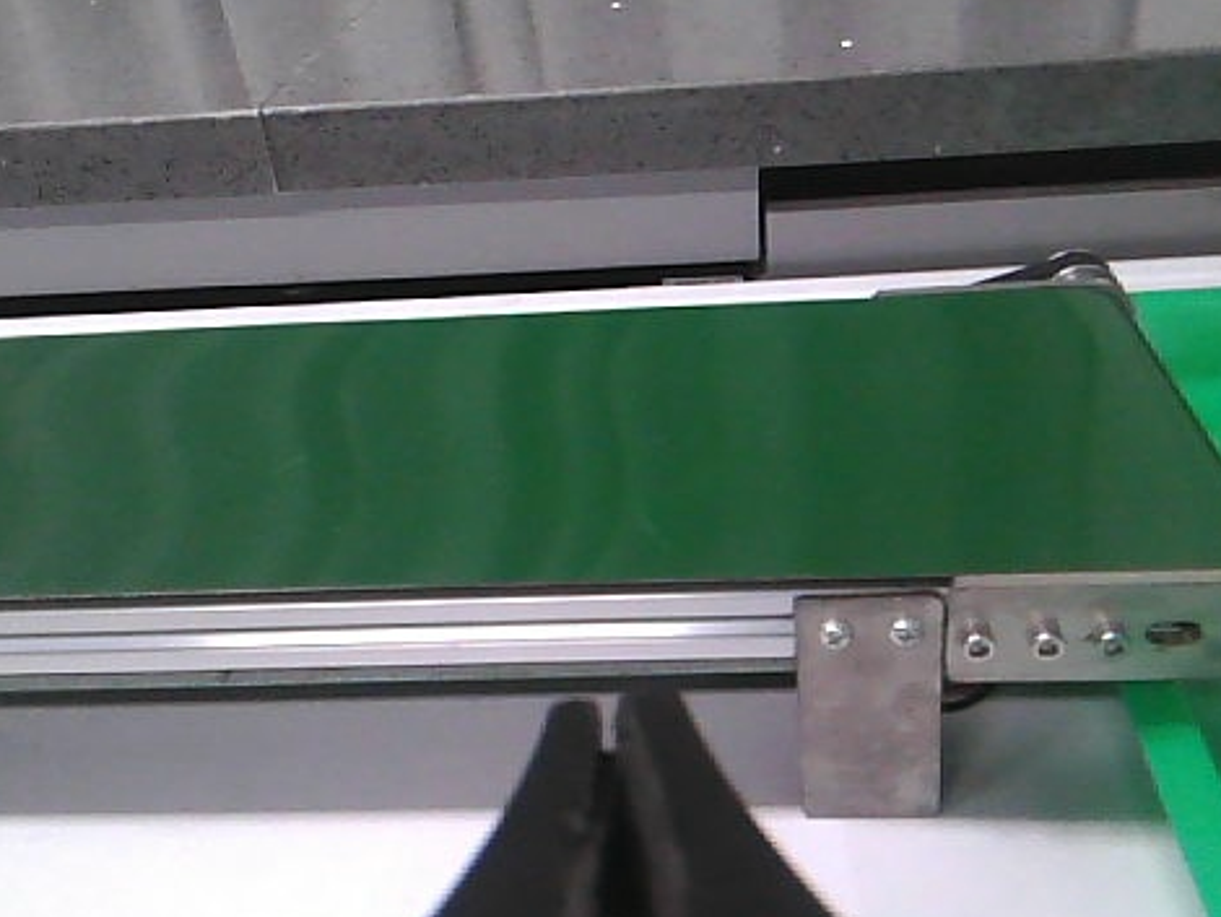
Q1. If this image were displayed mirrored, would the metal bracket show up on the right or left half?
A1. left

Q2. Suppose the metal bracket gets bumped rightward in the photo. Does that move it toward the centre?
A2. no

